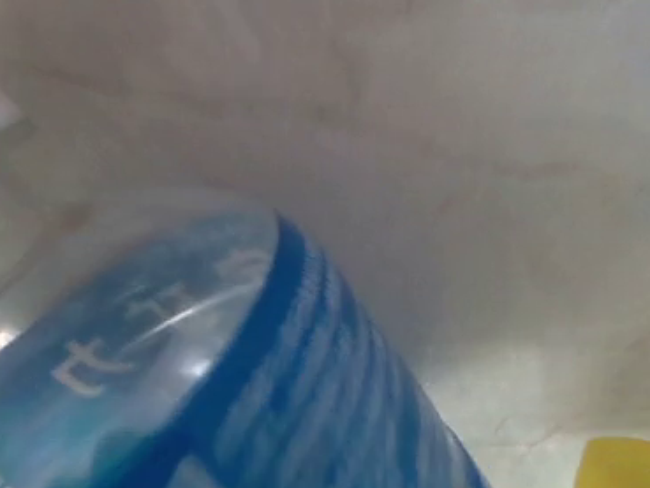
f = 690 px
In this image, the depth of the surface at (60,9) is roughly 0.080 metres.
In camera coordinates, the surface at (154,108) has a depth of 0.086 metres.
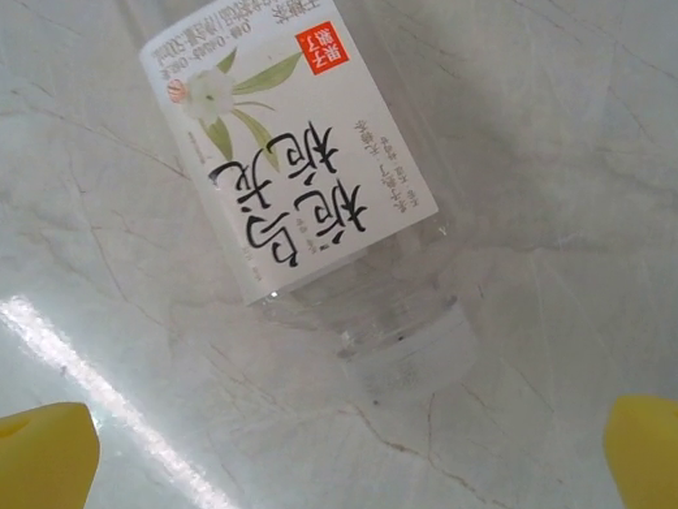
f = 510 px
In this image, the depth of the surface at (601,242) is roughly 0.179 metres.
In camera coordinates, the surface at (401,165) has a depth of 0.134 metres.
